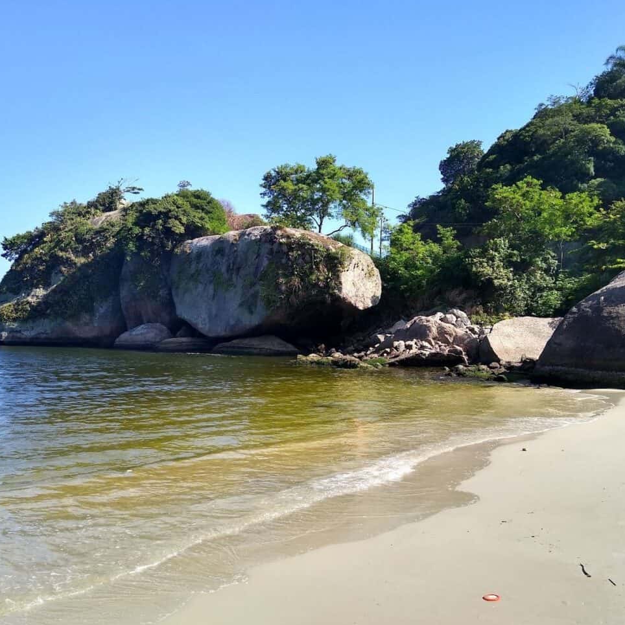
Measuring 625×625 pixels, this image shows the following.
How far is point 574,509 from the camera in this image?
4.71 meters

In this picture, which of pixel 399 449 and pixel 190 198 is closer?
pixel 399 449

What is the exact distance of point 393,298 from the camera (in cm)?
3287

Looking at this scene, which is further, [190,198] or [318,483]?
[190,198]

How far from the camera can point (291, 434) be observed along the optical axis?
8.89m

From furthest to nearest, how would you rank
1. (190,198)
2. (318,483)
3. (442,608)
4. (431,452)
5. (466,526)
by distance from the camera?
(190,198)
(431,452)
(318,483)
(466,526)
(442,608)

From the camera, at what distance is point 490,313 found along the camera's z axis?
26963 mm

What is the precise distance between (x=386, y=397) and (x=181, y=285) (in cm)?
2295

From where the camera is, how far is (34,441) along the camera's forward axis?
8.18m

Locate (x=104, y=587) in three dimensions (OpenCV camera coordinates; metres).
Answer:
(-1.45, 1.91, 3.62)

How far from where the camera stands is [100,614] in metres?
3.24

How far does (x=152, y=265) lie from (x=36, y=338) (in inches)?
398

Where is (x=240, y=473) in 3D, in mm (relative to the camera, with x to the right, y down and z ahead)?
(-891, 2004, 6471)

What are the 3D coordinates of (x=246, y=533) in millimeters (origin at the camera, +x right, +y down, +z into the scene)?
(-584, 1941, 4571)

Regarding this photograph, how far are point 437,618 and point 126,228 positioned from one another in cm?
3648

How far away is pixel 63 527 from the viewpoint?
4.75 metres

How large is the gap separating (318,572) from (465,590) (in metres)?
1.02

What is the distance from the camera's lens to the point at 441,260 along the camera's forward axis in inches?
1220

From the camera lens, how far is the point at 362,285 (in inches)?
1167

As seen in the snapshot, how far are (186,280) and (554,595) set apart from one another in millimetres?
31593

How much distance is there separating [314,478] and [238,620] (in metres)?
3.18

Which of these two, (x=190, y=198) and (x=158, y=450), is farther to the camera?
(x=190, y=198)

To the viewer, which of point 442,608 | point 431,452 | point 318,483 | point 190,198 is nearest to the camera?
point 442,608
